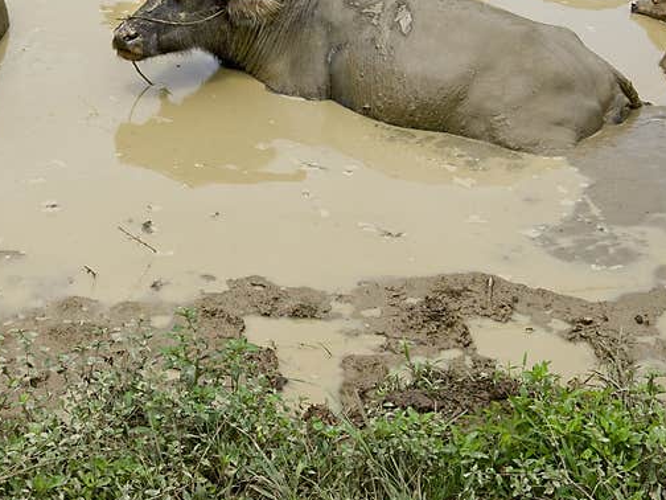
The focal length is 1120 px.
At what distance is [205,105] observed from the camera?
6292 millimetres

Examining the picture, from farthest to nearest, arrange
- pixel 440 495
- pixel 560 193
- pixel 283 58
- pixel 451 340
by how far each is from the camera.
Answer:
pixel 283 58 → pixel 560 193 → pixel 451 340 → pixel 440 495

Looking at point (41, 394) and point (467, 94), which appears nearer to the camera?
point (41, 394)

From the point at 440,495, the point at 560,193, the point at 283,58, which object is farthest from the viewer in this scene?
the point at 283,58

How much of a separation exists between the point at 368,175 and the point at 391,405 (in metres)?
2.04

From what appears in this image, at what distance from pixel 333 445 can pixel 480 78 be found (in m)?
2.82

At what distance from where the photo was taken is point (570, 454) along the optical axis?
3.44m

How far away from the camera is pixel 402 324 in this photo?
439cm

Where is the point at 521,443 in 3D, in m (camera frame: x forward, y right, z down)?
(3.54, 0.59, 0.60)

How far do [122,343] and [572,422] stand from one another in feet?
5.38

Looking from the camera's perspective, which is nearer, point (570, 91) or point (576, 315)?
point (576, 315)

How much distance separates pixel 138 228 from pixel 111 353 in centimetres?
103

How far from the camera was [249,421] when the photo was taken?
3.57 metres

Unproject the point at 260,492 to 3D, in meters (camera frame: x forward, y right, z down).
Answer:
(3.38, -0.22, 0.72)

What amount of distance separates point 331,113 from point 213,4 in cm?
99

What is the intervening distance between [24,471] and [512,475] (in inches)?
56.9

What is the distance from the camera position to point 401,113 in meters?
5.94

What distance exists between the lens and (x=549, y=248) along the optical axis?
491 centimetres

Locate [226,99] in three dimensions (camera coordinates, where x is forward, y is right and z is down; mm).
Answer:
(6340, -607, -855)

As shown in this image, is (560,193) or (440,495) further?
(560,193)

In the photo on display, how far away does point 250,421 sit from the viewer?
357cm

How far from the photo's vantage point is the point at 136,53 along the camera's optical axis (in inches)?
241

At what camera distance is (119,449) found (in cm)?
350
